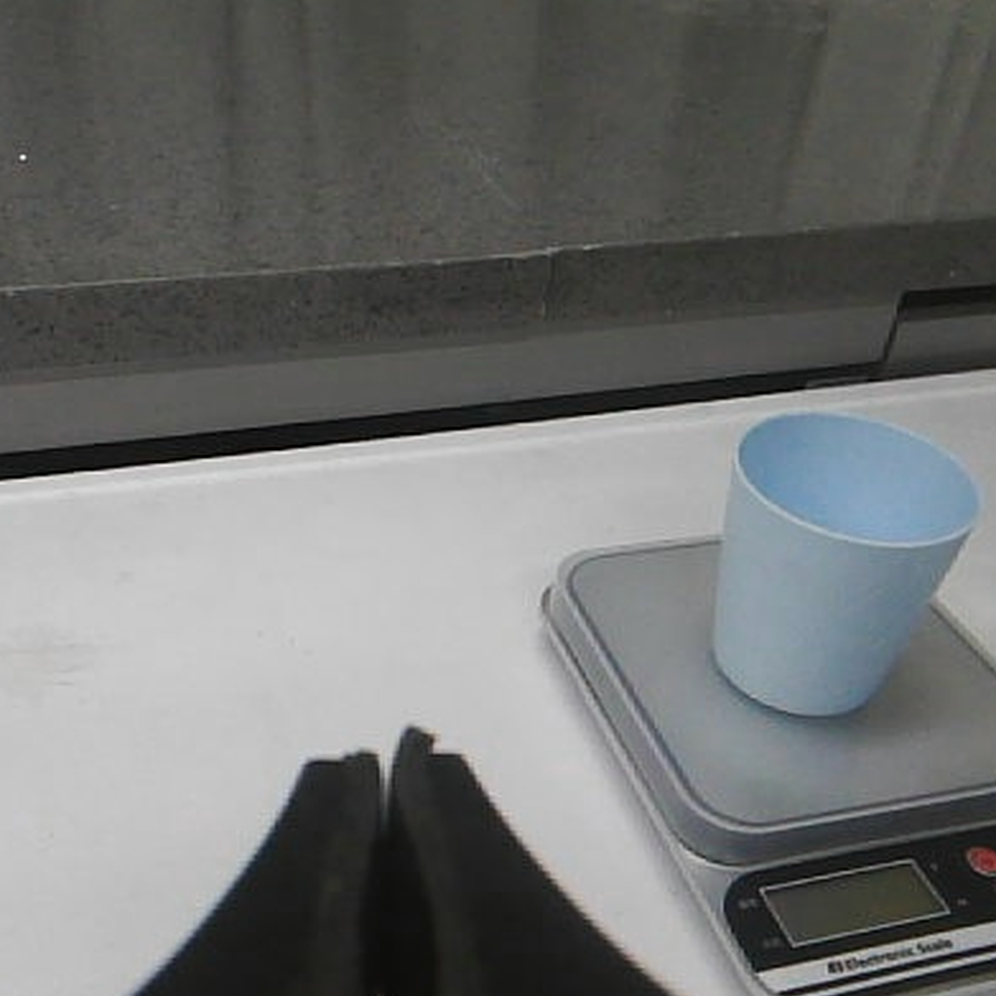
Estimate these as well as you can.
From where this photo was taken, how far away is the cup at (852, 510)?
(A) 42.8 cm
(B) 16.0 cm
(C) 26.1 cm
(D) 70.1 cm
(A) 42.8 cm

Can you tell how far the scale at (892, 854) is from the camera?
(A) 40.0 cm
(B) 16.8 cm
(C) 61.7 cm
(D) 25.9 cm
(A) 40.0 cm

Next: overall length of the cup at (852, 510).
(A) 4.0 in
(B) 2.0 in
(A) 4.0 in

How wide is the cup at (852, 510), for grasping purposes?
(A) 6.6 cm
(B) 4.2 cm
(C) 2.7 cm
(A) 6.6 cm

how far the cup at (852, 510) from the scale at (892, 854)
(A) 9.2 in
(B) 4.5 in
(B) 4.5 in

